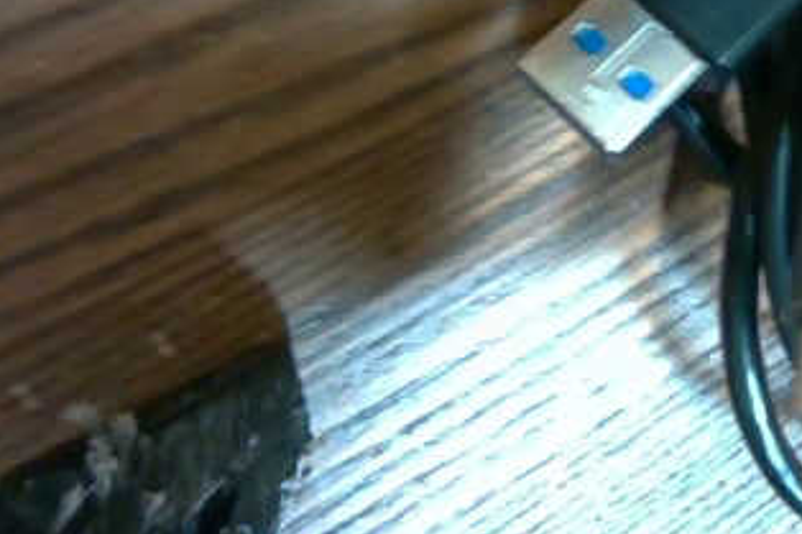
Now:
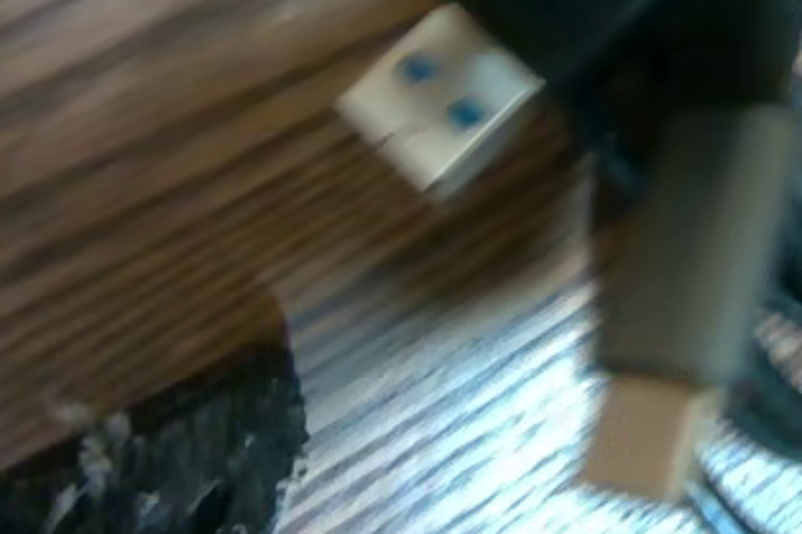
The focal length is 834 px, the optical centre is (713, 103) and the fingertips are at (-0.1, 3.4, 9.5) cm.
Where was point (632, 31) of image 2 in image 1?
[788, 18]
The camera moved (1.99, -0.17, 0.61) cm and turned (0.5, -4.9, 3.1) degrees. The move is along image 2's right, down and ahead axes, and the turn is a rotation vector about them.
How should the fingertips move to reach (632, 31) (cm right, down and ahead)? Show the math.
Match in image 1: (788, 18)
Lens distortion: small
Without the rotation = (788, 18) rotated by (-0.5, 4.9, -3.1) degrees = (856, 19)
Disparity in x = 856 - 632 = 224 px
Pixels from centre = 856 - 713 = 143 px
Depth = (focal length · move right - pixels from centre · move ahead) / disparity = (834 · 1.99 - 143 · 0.61) / 224 = (1659.66 - 87.23) / 224 = 1572.43 / 224 = 7.0 cm
Right of the camera = (x - centre x) · depth / focal length = (632 - 713) · 7.0 / 834 = -0.7 cm
Down from the camera = (y - centre y) · depth / focal length = (31 - 103) · 7.0 / 834 = -0.6 cm
From the fingertips = (right, down, depth) - fingertips = (-0.7, -0.6, 7.0) - (-0.1, 3.4, 9.5) = (-0.6, -4.0, -2.5) cm
If I closed now, would that point be between the fingertips? no
